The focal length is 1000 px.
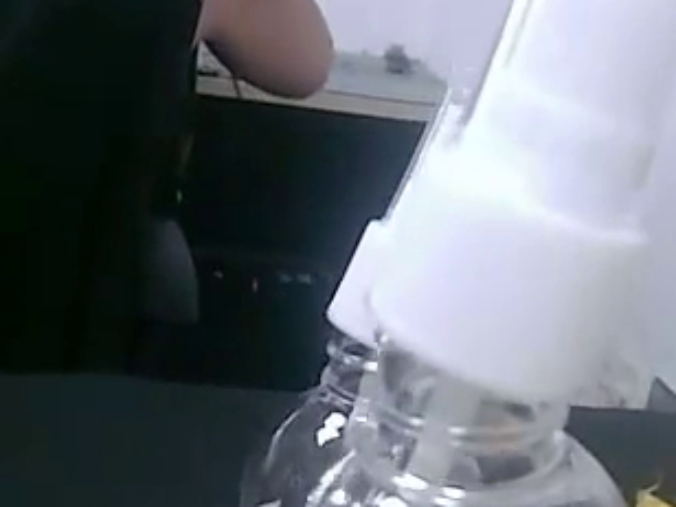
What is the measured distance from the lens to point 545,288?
0.09m

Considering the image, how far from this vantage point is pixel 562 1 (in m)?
0.09

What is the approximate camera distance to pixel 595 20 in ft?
0.30

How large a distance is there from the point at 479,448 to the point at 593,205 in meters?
0.03

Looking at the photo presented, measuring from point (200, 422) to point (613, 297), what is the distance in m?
0.28

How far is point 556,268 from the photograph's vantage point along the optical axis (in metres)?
0.09

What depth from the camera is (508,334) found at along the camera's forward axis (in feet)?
0.31

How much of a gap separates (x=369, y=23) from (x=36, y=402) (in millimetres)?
1432

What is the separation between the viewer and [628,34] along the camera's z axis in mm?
91

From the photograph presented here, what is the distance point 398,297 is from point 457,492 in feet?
0.07

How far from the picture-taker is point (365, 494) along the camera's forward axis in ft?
0.34

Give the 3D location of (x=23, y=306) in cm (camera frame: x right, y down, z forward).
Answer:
(-17.9, 3.1, 59.1)

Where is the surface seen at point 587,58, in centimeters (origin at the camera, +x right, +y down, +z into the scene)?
(2.3, -1.8, 9.1)

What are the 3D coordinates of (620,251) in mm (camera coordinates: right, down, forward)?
(27, 0, 93)

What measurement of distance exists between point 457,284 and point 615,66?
0.03m

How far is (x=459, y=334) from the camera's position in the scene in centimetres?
9.7

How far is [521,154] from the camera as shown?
0.306 feet

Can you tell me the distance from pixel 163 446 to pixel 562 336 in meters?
0.26
